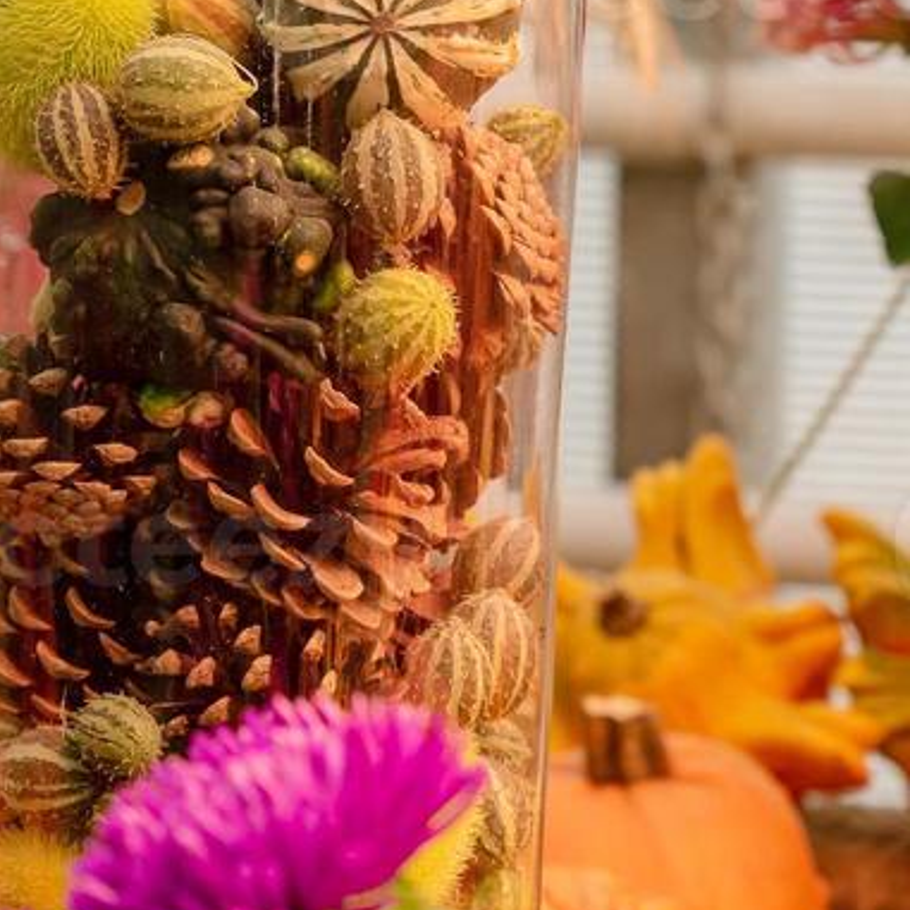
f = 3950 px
the brown pine cone at x=321, y=509 distance from viewpoint (inches) = 38.1
less depth (the spot at x=483, y=572 vs the spot at x=340, y=822) = spot at x=340, y=822
estimated 3D distance, the spot at x=452, y=435 to the brown pine cone at x=321, y=509 (inches) = 1.6
